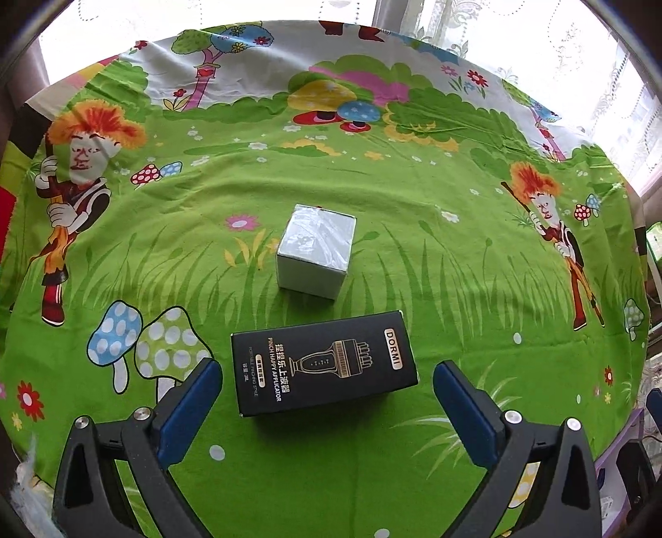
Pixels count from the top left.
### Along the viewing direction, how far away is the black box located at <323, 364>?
about 10.8 centimetres

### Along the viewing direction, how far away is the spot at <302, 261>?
about 13.7 centimetres

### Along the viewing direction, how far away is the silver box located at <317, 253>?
about 13.9 centimetres

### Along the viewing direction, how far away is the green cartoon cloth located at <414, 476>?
about 11.7 centimetres

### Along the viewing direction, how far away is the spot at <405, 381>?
about 10.8 centimetres

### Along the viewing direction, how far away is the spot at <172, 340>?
about 13.8 centimetres

